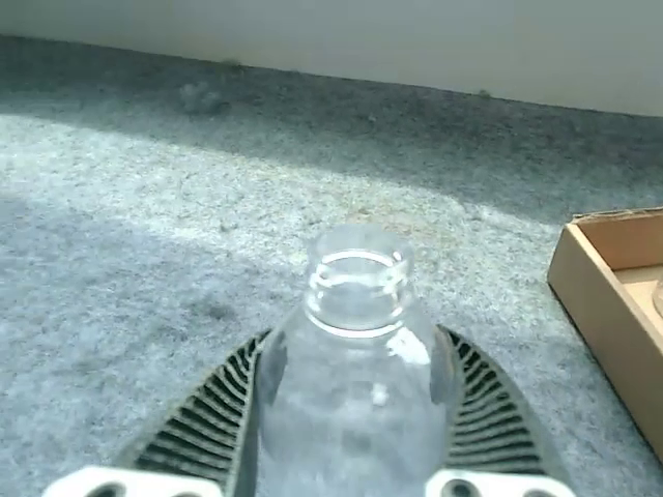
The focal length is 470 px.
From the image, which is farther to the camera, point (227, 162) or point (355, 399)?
point (227, 162)

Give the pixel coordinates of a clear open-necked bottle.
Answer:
[357, 362]

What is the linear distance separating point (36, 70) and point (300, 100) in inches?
10.87

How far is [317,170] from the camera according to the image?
1.130 feet

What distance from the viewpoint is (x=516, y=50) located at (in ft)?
1.295

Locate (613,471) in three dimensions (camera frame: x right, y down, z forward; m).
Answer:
(0.111, 0.092, 0.192)

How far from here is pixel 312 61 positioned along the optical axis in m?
0.452

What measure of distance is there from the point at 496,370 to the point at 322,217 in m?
0.215

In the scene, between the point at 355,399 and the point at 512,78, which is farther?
the point at 512,78

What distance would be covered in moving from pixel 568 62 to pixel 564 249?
0.736ft

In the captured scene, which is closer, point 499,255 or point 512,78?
point 499,255

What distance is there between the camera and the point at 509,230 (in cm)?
29.8

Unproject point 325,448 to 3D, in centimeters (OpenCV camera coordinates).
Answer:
(-0.4, 4.0, 9.4)

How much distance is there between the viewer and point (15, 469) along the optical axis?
0.628 ft

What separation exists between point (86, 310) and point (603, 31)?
414 millimetres

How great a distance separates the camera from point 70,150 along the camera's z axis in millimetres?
363

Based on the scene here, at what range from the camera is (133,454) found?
0.254ft

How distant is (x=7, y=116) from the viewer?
15.80 inches
